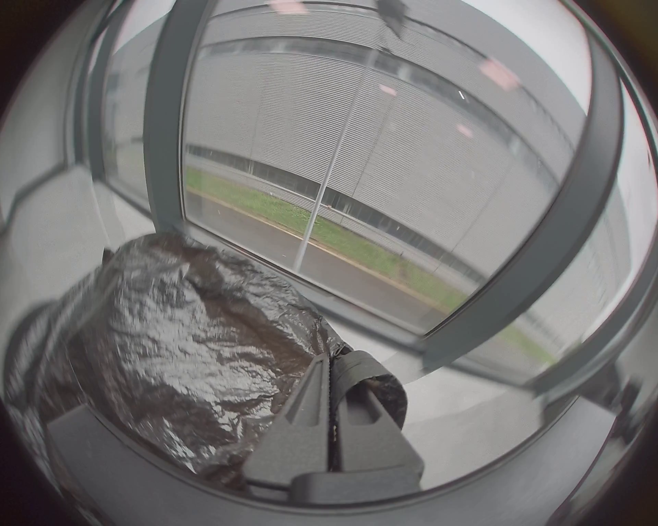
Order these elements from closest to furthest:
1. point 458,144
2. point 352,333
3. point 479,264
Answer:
point 458,144 < point 479,264 < point 352,333

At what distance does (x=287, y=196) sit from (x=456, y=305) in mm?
754

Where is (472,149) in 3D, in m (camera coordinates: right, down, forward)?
(0.376, -0.301, 0.330)

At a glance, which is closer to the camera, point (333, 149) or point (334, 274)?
point (333, 149)

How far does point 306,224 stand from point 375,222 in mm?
222

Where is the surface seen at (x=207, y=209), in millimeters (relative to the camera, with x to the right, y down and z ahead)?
(-504, -228, 628)

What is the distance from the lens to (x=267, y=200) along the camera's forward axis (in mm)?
556

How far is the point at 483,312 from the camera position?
49.1cm

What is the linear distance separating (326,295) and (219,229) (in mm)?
535

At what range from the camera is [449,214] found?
44.7cm

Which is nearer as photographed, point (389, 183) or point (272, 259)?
point (389, 183)

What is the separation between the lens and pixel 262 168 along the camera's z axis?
1.618ft

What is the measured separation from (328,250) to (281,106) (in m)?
0.472

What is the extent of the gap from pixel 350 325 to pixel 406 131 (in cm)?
67.9

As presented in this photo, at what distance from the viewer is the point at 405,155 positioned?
39.2 centimetres

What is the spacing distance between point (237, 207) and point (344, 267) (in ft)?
1.499

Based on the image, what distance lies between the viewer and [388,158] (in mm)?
409

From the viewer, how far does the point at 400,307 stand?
68.6 centimetres

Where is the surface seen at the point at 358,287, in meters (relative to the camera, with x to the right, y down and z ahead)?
(0.116, 0.090, 0.681)

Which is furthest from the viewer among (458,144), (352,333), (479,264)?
(352,333)

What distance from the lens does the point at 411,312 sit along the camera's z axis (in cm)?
68.8

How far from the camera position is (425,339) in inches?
27.88
